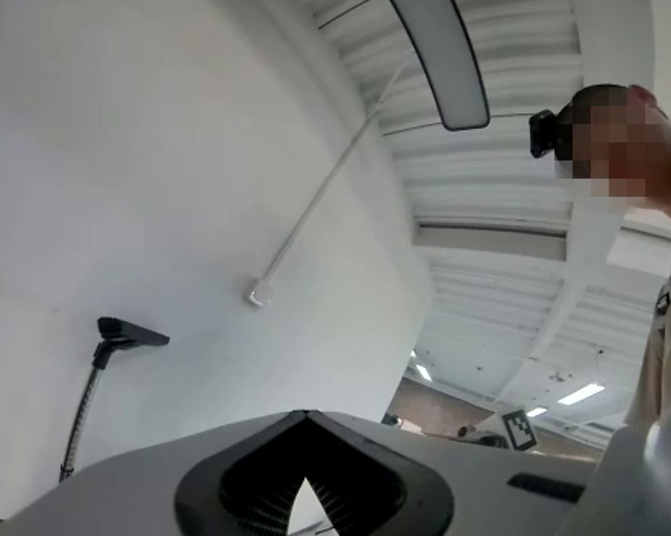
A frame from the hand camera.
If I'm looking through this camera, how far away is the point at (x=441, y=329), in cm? roughly 326.9 cm
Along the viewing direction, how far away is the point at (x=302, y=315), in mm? roughly 1022 mm
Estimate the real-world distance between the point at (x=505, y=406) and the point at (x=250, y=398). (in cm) roughly 582.9 cm
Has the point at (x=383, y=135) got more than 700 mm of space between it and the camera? yes
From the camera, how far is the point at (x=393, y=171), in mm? roughly 1587 mm
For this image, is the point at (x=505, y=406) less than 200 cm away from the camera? no
